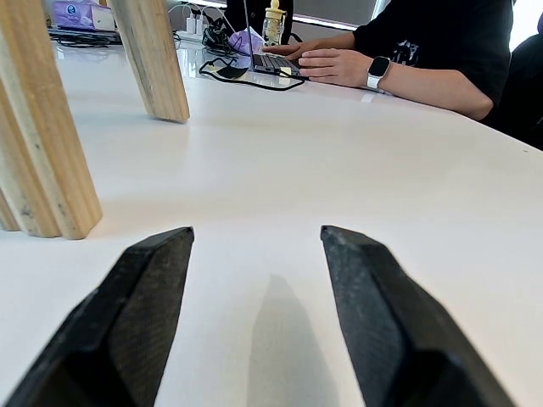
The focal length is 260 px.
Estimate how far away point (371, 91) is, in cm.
69.2
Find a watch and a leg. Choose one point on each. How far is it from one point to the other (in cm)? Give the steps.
Watch: at (377, 72), depth ≈ 61.4 cm
Leg: at (38, 144), depth ≈ 11.8 cm
Difference in the image plane ≈ 48.1 cm
Depth difference = 61.4 - 11.8 = 49.6 cm
Straight-line distance = √(difference in the image plane² + depth difference²) = √(48.1² + 49.6²) = 69.1 cm
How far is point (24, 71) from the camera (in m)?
0.106
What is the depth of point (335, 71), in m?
0.642
